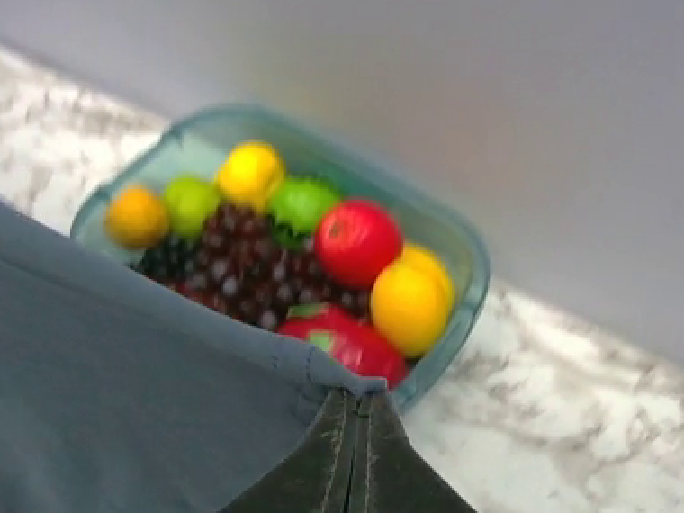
the spot at <616, 220> depth from viewpoint - 57.2 centimeters
the spot at <67, 80> compared to the spot at <90, 215>, nearer - the spot at <90, 215>
camera range to the spot at <342, 96> - 65.9 centimeters
depth diff the spot at <17, 204> - the spot at <638, 312> - 16.6 centimeters
the spot at <576, 141> range from camera - 53.9 centimeters
